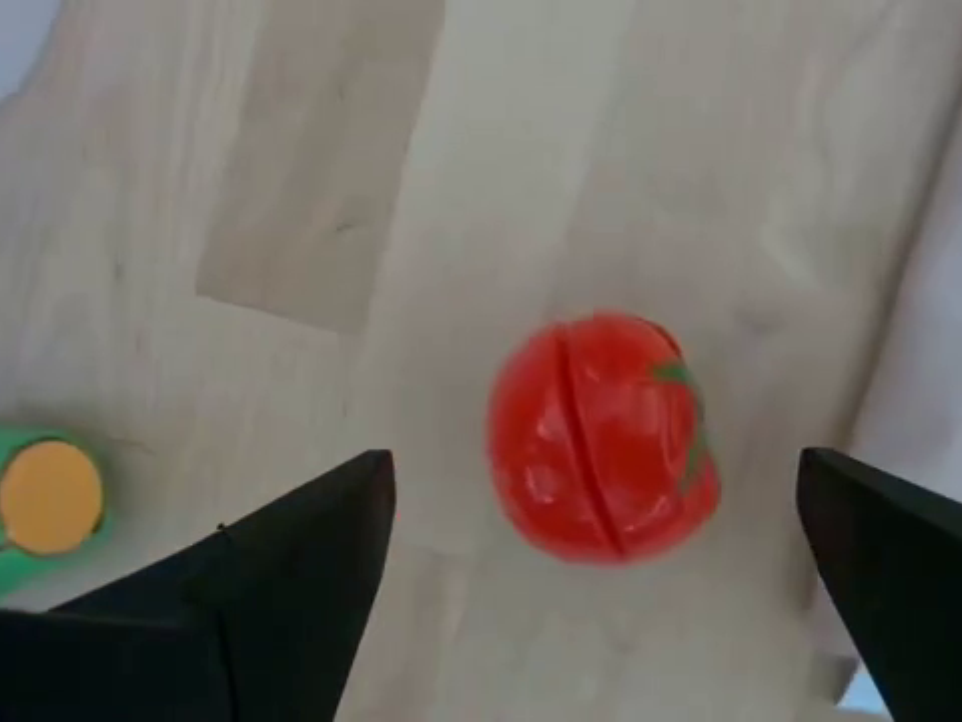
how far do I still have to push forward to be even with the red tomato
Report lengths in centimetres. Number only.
1.2
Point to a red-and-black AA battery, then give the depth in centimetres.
Not in view.
